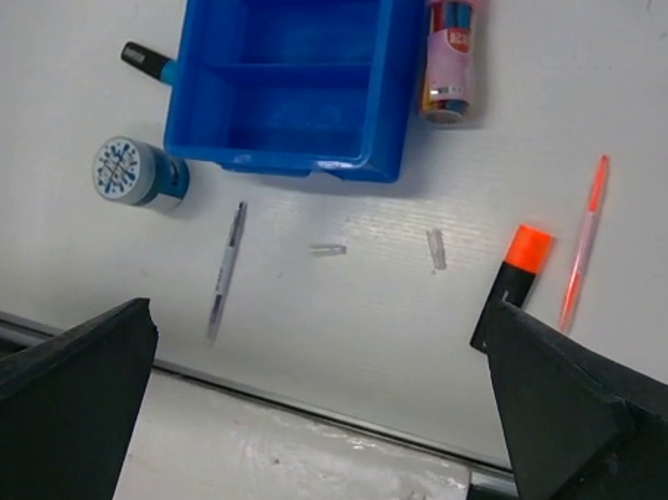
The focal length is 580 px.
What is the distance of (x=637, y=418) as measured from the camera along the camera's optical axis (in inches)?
2.94

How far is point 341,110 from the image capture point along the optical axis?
20.76 inches

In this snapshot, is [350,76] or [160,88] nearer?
[350,76]

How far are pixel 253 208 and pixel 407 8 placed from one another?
0.760 feet

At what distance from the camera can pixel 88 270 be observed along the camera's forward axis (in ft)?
2.122

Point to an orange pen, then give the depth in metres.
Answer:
(583, 244), 0.433 metres

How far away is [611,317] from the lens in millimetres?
425

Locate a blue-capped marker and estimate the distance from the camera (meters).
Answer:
[150,62], 0.617 meters

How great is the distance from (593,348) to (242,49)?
0.421 m

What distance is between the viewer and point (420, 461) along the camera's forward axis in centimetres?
47.1

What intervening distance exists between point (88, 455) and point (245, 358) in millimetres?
448

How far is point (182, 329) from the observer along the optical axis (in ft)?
1.927

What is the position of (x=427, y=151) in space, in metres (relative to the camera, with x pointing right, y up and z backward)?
(0.081, 0.085, -0.494)

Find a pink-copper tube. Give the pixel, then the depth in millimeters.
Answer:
[449,43], 450 millimeters

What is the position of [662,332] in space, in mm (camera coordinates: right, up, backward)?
(237, -59, -411)

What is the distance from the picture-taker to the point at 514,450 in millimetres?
124

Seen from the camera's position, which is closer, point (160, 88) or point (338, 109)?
point (338, 109)

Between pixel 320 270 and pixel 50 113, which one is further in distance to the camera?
pixel 50 113

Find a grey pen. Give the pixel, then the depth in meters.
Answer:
(226, 269), 0.569 meters

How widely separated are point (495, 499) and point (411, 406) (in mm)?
94

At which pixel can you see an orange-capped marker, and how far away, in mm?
(514,282), 443 mm

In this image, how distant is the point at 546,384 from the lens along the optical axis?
105mm
